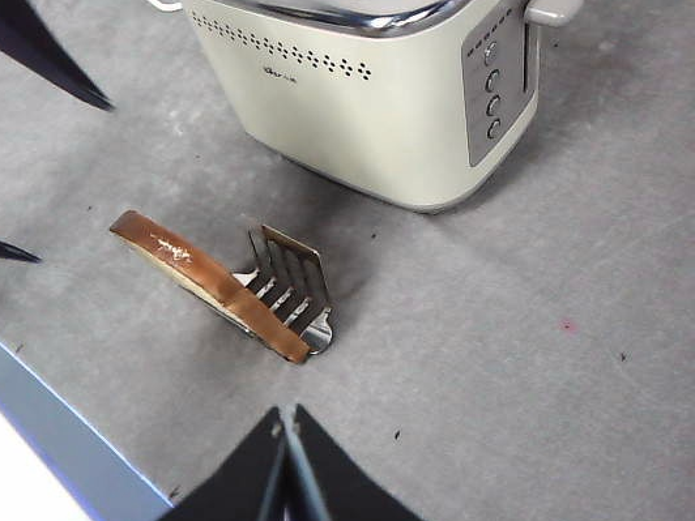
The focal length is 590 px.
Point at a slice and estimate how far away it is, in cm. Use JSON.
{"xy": [188, 264], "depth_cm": 32.5}
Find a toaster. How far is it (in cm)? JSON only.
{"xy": [400, 97], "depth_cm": 35.5}
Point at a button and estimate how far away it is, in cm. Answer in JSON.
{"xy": [490, 54], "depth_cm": 35.5}
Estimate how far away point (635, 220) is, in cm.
40.9
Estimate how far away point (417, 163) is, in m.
0.40
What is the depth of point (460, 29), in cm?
32.5
